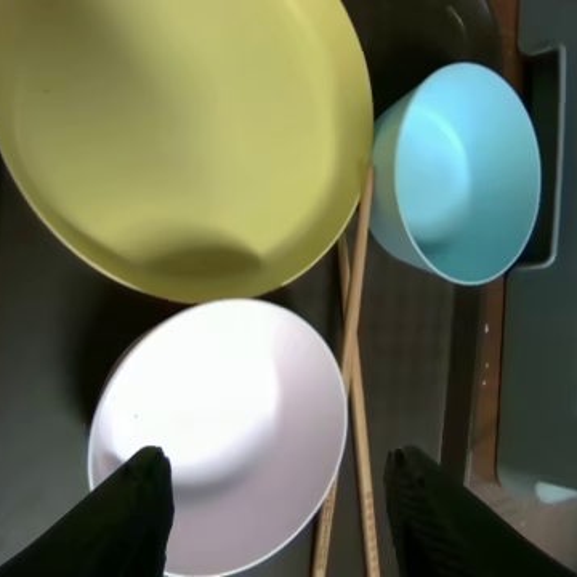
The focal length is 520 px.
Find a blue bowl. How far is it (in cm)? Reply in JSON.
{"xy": [457, 161], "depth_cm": 33.3}
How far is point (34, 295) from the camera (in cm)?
22.1
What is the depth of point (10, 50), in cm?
20.3
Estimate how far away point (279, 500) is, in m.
0.250
